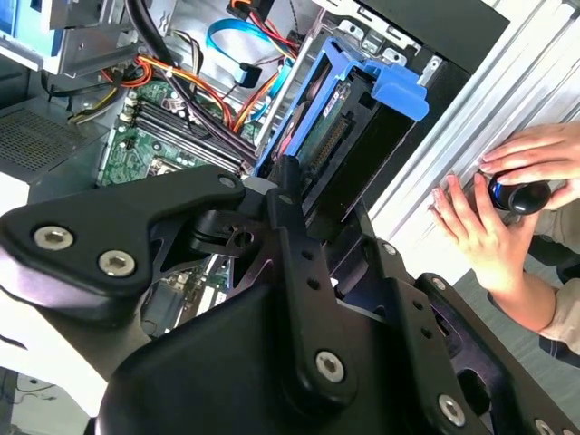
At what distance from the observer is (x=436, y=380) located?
0.074 m

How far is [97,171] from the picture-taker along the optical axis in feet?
1.502

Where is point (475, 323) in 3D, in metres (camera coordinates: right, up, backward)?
(0.055, -0.032, -0.105)

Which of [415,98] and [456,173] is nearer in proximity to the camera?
[415,98]

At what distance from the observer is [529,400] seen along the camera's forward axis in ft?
0.275

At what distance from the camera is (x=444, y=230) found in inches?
18.83

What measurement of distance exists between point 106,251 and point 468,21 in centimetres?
24.2

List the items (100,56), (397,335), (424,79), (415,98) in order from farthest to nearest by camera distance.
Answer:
1. (100,56)
2. (424,79)
3. (415,98)
4. (397,335)

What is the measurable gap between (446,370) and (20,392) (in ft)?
8.807

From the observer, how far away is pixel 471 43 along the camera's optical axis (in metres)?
0.222

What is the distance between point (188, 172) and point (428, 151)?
398 mm

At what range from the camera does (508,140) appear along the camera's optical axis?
1.393ft

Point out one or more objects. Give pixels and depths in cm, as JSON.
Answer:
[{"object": "disk", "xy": [340, 146], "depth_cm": 13.0}]

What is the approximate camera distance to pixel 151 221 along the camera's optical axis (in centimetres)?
8.2

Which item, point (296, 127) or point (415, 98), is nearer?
point (415, 98)

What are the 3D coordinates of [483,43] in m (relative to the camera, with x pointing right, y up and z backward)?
(0.122, 0.107, -0.222)

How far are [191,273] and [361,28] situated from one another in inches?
15.64

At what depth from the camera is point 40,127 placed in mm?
371
